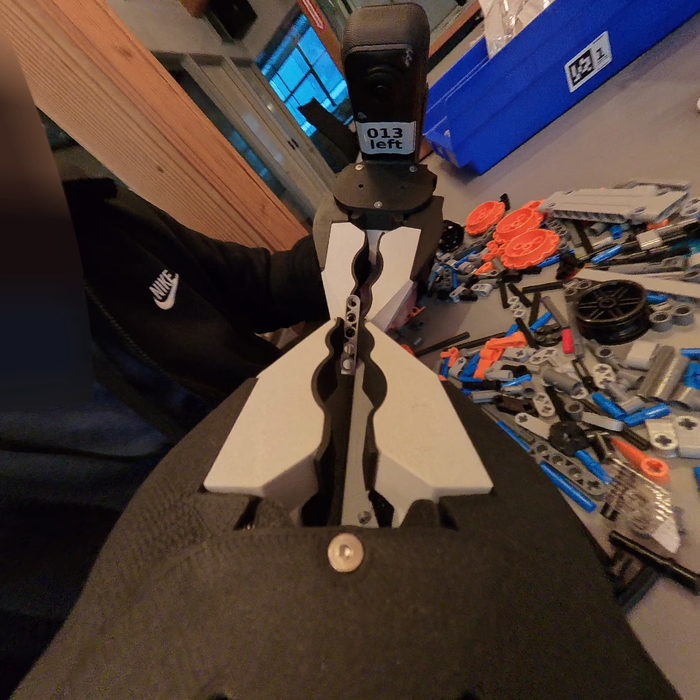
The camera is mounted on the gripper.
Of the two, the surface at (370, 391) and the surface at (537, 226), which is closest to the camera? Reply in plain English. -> Between the surface at (370, 391) and the surface at (537, 226), the one closer to the camera is the surface at (370, 391).
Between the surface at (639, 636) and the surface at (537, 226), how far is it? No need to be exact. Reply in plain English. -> The distance separating the surface at (537, 226) and the surface at (639, 636) is roughly 26 cm.
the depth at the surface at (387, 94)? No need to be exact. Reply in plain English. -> Relative to the camera, the surface at (387, 94) sits at a depth of 17 cm.
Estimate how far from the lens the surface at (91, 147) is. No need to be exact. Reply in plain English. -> From where the picture was taken, the surface at (91, 147) is about 58 cm away.
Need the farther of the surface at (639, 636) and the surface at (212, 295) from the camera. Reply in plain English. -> Between the surface at (639, 636) and the surface at (212, 295), the more distant from the lens is the surface at (212, 295).
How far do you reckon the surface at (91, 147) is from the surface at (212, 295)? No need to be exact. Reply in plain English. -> A string stretched from the surface at (91, 147) to the surface at (212, 295) would measure 53 cm.
